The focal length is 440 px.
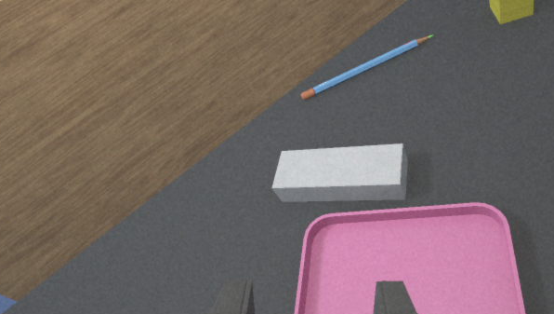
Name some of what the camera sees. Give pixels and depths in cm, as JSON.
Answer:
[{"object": "block", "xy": [342, 174], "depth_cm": 30.9}, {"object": "pencil", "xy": [363, 68], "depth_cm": 38.6}]

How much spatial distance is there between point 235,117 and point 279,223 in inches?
16.71

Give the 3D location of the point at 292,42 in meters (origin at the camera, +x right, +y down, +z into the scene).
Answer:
(0.025, -0.185, 0.710)

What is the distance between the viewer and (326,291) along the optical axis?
0.932 feet

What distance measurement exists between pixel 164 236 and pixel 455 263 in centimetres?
22.4

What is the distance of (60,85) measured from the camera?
573 millimetres

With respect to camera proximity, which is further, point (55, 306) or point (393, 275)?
point (55, 306)

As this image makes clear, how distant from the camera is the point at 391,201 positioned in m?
0.305

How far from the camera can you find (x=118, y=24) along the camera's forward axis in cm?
56.5

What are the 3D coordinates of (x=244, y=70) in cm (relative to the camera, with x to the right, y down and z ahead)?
(-5.1, -13.5, 69.3)

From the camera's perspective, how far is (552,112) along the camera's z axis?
0.294 m

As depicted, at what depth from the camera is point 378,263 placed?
0.280m

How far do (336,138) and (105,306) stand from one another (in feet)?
0.709

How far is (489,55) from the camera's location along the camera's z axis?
1.134ft

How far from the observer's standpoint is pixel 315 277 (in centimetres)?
29.3

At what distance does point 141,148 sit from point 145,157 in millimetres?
18
